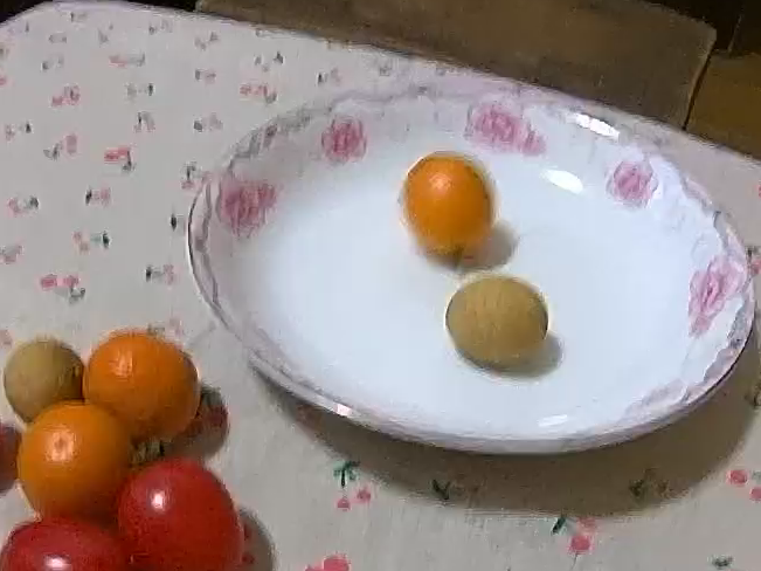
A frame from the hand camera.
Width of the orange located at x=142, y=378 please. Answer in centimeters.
3.4 centimeters.
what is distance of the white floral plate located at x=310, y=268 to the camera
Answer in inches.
11.8 inches.
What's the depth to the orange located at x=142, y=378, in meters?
0.236 meters.
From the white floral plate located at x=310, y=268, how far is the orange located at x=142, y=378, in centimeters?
8.7 centimeters.
